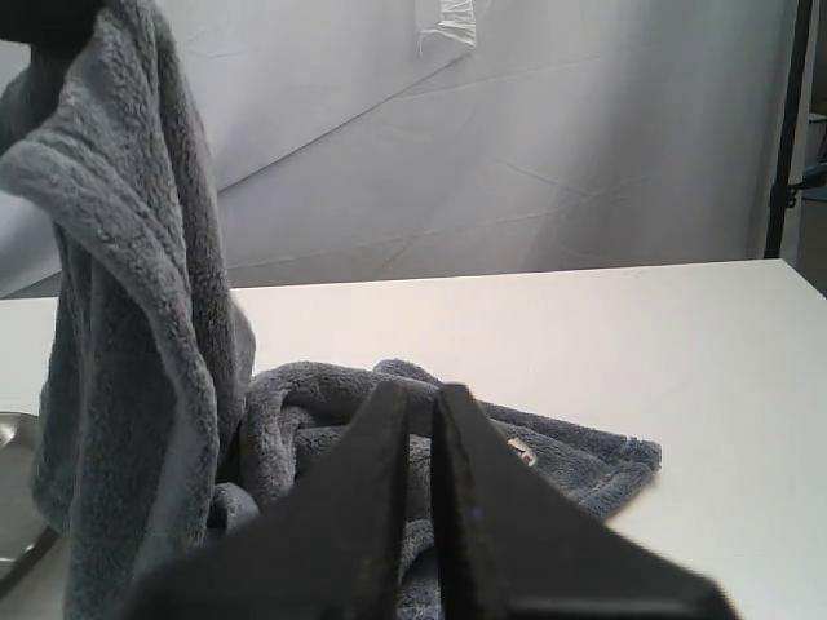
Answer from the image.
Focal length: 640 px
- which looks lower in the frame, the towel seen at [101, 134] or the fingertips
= the fingertips
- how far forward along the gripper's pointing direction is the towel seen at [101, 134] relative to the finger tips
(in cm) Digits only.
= 4.6
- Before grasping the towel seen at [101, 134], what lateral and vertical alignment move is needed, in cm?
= 7.0 to the left and 5.5 up
